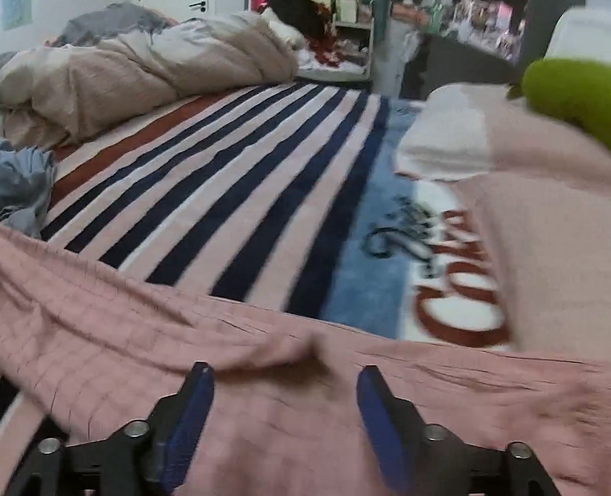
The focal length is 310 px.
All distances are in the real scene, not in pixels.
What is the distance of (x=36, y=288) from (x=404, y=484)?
0.311m

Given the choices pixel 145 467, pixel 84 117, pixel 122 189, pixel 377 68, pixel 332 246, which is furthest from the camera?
pixel 377 68

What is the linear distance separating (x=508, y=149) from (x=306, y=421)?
456 mm

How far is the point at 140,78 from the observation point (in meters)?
0.559

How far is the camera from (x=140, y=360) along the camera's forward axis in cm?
17.1

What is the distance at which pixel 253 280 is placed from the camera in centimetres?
26.9

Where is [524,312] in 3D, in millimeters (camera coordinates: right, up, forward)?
(189, -46, 213)

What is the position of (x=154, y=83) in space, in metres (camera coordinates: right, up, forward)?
(-0.339, 0.405, 0.599)

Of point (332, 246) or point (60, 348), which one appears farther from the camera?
point (332, 246)

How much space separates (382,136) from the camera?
583mm

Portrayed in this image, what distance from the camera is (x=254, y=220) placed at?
13.26 inches

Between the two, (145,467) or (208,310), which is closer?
(145,467)

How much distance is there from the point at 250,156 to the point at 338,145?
0.155 meters

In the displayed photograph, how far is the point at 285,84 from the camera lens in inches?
36.38

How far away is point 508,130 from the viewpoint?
38.9 cm

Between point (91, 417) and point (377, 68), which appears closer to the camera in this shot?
point (91, 417)

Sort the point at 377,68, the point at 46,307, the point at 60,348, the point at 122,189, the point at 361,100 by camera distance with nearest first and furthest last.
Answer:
the point at 60,348 → the point at 46,307 → the point at 122,189 → the point at 361,100 → the point at 377,68

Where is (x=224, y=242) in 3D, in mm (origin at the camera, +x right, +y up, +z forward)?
(-80, 6, 305)

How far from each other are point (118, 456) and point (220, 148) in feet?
1.630

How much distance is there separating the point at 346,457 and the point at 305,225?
0.242 m

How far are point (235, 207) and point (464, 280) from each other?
0.863 feet

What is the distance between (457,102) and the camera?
56.1 cm

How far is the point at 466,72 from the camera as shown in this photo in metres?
0.862
